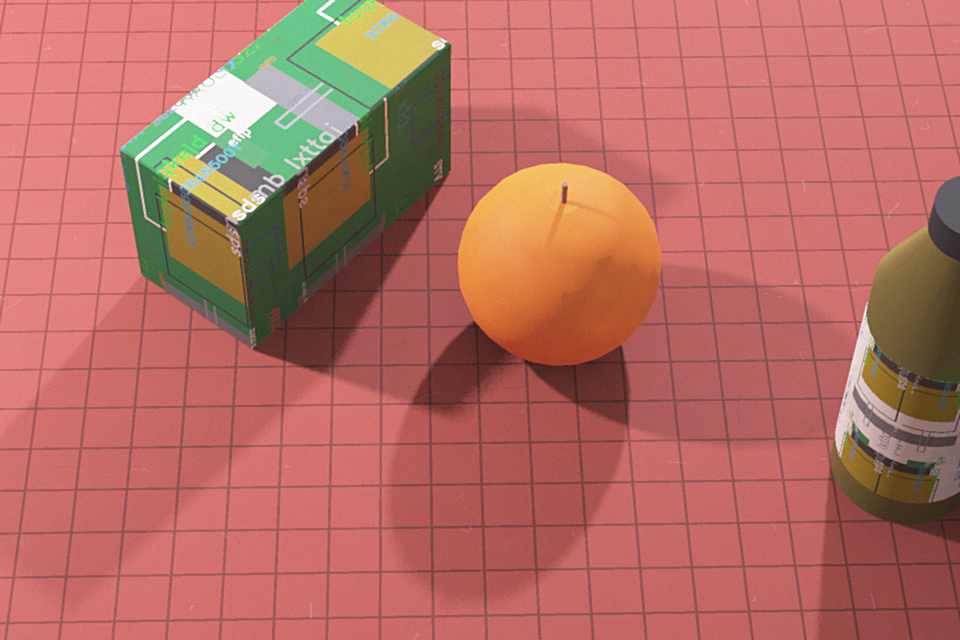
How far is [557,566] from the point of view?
812 millimetres

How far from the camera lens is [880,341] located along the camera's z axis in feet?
2.498

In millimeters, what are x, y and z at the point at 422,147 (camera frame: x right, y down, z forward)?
(-25, -74, 907)

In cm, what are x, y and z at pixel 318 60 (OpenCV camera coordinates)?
(-6.7, -10.8, 87.2)

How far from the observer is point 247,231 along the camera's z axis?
82.2cm

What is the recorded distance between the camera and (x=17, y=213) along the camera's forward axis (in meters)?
0.922

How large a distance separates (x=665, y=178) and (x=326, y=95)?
169 millimetres

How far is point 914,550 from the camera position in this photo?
2.687 ft

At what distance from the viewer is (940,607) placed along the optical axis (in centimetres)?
80.3

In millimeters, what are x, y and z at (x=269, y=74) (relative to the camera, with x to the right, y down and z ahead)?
(-87, -101, 866)

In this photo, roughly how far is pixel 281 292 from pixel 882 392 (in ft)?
0.828

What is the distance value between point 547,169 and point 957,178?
0.592ft

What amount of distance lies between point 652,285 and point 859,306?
108mm

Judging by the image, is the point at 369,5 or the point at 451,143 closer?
the point at 369,5

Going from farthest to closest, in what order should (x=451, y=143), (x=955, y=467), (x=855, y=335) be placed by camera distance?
(x=451, y=143), (x=855, y=335), (x=955, y=467)

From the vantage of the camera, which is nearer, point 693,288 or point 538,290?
point 538,290

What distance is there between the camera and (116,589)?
0.803 meters

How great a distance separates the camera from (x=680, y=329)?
88.6cm

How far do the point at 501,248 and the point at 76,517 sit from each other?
19.7 cm

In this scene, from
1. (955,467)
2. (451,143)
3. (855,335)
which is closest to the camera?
(955,467)

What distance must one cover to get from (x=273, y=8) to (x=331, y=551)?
0.309m

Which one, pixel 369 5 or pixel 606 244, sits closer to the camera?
pixel 606 244

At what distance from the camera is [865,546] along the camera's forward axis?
0.820 m
